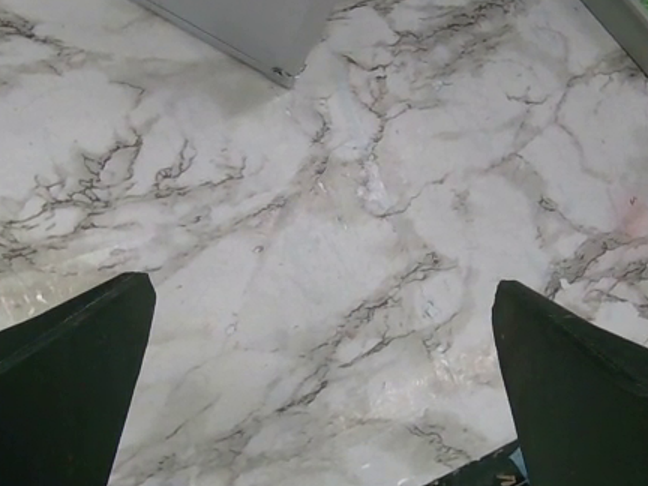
Looking through the camera, the spot at pixel (396,119) is about 35.0 cm away.
Out of the spot at pixel (548,431) and the spot at pixel (170,84), closest to the camera is the spot at pixel (548,431).
Between the spot at pixel (356,351) and the spot at pixel (548,431), the distance is 21.8 cm.
